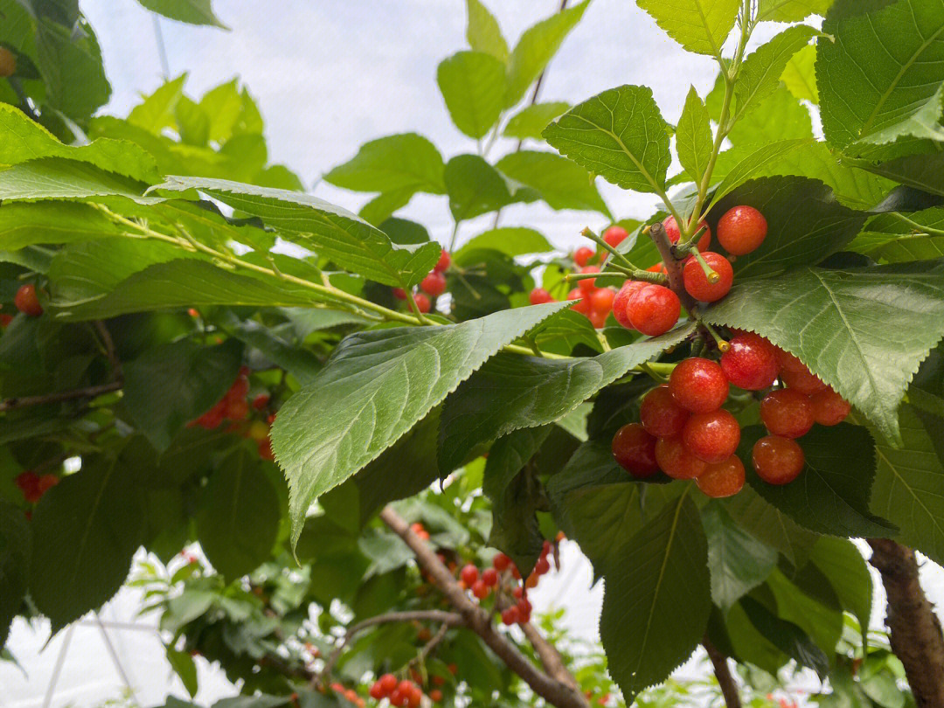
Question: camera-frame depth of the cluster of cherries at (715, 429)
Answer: 35.4 cm

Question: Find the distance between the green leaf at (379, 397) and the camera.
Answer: 33.8 cm

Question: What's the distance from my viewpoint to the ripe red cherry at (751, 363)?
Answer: 34.1 cm

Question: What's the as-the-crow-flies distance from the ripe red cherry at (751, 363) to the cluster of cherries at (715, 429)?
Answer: 2.8 cm

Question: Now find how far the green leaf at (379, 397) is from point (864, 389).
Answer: 14.9 cm

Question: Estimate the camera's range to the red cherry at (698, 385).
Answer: 34.6 cm

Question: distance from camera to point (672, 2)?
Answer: 35.0 cm

